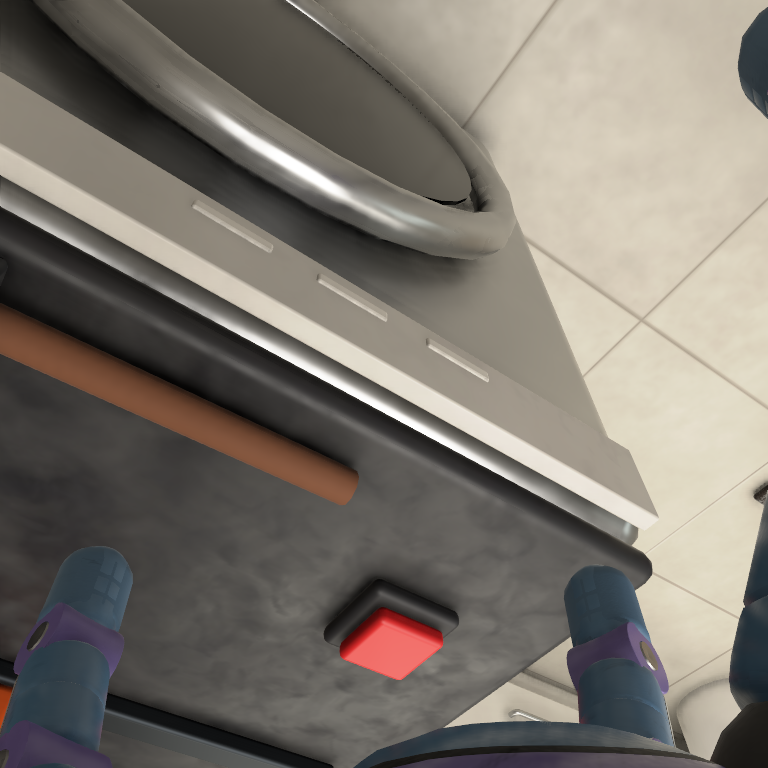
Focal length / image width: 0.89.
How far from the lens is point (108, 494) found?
1.377 feet

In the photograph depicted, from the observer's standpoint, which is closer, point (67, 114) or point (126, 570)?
point (126, 570)

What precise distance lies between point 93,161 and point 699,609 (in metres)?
2.120

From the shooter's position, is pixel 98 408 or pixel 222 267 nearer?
pixel 222 267

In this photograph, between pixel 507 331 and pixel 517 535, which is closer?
pixel 517 535

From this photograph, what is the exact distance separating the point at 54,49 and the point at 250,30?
0.252 meters

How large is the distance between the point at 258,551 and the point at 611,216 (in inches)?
42.88

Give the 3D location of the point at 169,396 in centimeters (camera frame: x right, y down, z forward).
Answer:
(-11.0, 0.6, 35.3)

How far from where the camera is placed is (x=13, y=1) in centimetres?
47.6

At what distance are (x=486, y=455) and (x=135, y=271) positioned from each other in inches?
9.42

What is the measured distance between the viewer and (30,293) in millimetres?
340

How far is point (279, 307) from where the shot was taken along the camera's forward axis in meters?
0.362

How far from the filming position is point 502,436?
0.414m

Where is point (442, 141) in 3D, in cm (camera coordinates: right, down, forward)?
(7.1, -29.2, 83.4)

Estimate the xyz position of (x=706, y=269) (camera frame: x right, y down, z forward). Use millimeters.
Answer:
(642, -228, 1377)

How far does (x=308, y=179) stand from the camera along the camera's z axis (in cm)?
49.0

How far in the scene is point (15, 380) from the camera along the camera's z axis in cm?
37.0

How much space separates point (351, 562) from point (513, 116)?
3.212ft

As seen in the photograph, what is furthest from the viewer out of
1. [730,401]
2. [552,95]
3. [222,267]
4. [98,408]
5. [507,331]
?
[730,401]

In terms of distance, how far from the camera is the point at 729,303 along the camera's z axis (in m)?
1.423

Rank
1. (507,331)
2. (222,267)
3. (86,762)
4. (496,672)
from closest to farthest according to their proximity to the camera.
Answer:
(86,762) < (222,267) < (496,672) < (507,331)

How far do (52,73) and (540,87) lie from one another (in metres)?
0.933

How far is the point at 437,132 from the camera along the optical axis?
855mm
